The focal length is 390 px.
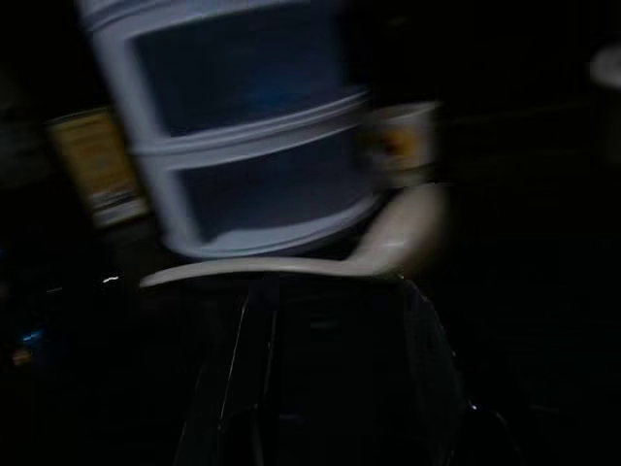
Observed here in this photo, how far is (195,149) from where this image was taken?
0.367m

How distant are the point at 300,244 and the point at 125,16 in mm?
241

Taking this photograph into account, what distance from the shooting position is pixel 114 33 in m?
0.330

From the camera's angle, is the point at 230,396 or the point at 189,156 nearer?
the point at 230,396

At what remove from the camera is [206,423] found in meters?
0.064

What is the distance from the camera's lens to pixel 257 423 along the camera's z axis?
0.062 m

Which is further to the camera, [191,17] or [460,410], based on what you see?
[191,17]

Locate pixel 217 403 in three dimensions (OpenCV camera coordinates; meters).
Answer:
(-0.016, 0.030, 0.066)

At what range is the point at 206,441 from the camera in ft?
0.202

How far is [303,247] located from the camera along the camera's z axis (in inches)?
14.67

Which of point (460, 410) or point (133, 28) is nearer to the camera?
point (460, 410)

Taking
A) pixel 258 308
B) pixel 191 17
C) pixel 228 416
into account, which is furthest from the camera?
pixel 191 17

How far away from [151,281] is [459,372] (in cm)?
35.0

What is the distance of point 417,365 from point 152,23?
1.119 feet

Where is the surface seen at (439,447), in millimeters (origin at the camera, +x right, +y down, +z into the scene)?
(24, 41, 73)

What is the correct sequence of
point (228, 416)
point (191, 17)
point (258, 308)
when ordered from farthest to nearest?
point (191, 17) → point (258, 308) → point (228, 416)

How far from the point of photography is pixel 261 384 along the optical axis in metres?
0.068

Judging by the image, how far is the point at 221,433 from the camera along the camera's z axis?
0.203ft

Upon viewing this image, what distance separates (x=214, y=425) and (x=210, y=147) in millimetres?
329

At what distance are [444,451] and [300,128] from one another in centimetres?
31.9

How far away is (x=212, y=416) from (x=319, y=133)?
1.063 feet

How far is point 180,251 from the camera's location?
0.399 metres

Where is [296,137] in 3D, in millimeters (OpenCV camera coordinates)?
(-13, -83, 362)
